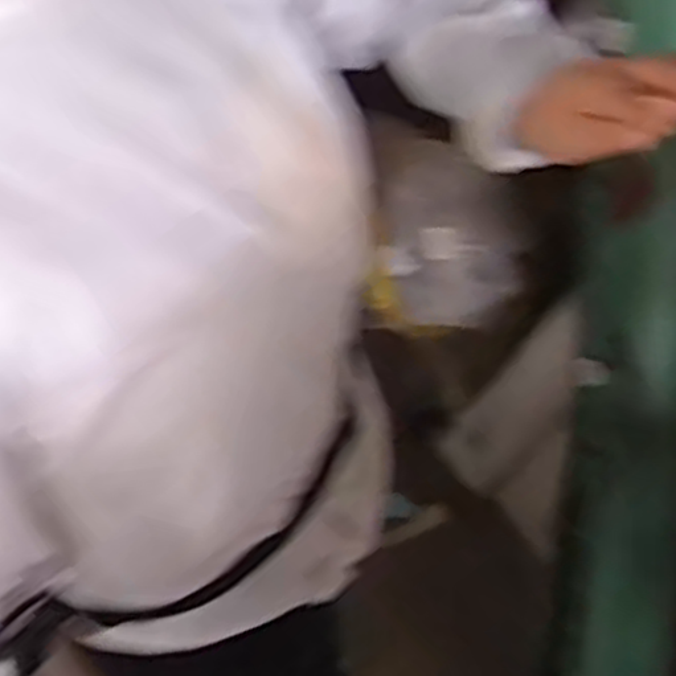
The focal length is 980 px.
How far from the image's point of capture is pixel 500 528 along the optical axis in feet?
5.257

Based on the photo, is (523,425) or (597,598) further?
(523,425)

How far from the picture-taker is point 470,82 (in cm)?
64.2

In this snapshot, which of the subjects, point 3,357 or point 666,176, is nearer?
point 3,357

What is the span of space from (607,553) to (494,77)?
78.1 cm

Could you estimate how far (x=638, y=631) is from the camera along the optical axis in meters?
1.264

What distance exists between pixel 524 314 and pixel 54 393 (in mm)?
925

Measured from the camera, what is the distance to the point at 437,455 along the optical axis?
157.4 centimetres

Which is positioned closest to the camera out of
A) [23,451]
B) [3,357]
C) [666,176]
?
[3,357]

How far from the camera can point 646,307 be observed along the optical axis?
1073mm

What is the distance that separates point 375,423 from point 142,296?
0.326 m

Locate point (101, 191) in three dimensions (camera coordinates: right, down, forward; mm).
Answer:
(-113, -71, 478)

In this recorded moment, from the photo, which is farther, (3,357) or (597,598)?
(597,598)

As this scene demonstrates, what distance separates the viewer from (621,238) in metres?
1.054

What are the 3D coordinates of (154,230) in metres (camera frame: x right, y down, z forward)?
(-0.092, -0.053, 0.495)

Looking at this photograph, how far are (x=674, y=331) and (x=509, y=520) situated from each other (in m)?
0.611

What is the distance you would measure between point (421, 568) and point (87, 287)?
4.091 feet

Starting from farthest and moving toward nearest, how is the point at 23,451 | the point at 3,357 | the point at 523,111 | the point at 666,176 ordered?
1. the point at 666,176
2. the point at 523,111
3. the point at 23,451
4. the point at 3,357

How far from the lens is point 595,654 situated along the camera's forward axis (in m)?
1.268

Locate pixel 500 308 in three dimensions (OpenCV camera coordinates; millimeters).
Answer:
(217, -39, 1294)

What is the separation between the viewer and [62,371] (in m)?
0.474

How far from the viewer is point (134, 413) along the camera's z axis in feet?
1.642

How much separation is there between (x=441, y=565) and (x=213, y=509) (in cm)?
112.9
